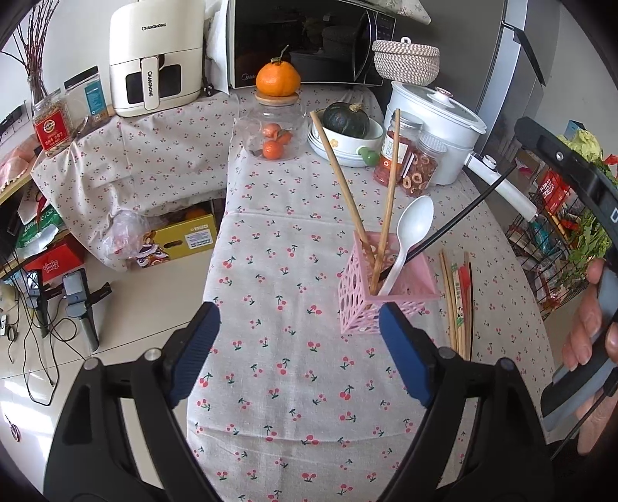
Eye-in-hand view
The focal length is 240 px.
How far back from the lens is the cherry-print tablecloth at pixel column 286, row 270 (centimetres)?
about 30cm
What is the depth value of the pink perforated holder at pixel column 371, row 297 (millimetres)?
about 179mm
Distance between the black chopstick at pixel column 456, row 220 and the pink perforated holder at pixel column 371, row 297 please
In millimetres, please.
about 111mm
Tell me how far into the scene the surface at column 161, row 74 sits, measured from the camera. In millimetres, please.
about 344mm
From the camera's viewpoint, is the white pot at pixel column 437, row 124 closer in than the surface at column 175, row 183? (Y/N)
Y
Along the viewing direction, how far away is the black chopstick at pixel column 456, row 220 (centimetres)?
about 19cm
